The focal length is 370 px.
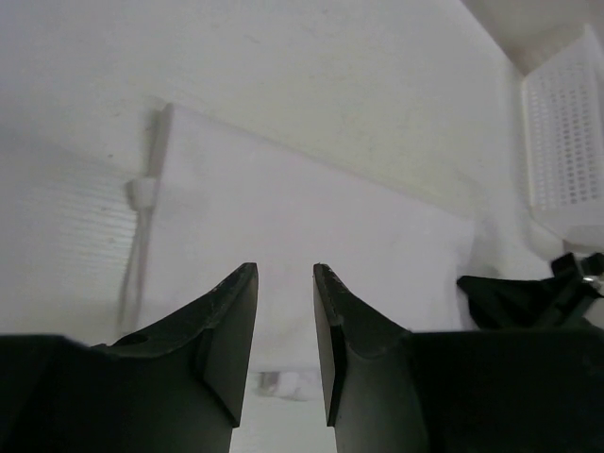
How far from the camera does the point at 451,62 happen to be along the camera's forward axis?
1.572ft

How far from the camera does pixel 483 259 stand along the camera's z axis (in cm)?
46.6

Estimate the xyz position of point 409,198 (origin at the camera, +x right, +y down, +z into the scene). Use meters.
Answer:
(0.116, -0.034, 0.374)

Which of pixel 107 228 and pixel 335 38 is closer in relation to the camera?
pixel 107 228

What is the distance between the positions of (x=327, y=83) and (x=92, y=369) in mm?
316

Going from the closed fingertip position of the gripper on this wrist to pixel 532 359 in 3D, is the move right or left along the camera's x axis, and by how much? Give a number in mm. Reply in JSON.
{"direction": "right", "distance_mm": 26}

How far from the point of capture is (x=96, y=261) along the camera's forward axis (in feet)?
0.61

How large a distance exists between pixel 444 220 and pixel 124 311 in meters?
0.35

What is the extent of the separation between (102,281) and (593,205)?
616 millimetres

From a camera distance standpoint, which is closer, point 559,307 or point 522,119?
point 559,307

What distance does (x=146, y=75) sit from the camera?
0.709ft

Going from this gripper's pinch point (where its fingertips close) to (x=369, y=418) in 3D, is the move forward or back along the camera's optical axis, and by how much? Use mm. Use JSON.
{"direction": "back", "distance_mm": 92}

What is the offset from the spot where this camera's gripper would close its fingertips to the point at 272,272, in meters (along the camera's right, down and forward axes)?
(-0.011, 0.011, 0.105)

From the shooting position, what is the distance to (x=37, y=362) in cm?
3.3

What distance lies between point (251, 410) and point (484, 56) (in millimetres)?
595

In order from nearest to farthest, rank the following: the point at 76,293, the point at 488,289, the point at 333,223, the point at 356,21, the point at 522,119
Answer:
the point at 76,293 < the point at 333,223 < the point at 356,21 < the point at 488,289 < the point at 522,119

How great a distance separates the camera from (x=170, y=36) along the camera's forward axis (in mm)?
230

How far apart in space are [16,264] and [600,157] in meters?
0.67

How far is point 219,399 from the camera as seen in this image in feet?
0.29

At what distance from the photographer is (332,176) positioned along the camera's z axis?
30.6 cm

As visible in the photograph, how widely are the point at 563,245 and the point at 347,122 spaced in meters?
0.60

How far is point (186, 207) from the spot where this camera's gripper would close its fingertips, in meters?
0.10

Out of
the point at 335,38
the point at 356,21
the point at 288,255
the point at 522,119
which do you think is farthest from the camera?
the point at 522,119

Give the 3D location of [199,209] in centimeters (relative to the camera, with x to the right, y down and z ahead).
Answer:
(-5.9, -1.3, 22.6)

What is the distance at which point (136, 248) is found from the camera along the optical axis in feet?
0.66

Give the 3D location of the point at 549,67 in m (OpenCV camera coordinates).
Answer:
(0.428, -0.276, 0.612)

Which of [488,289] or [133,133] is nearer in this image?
[133,133]
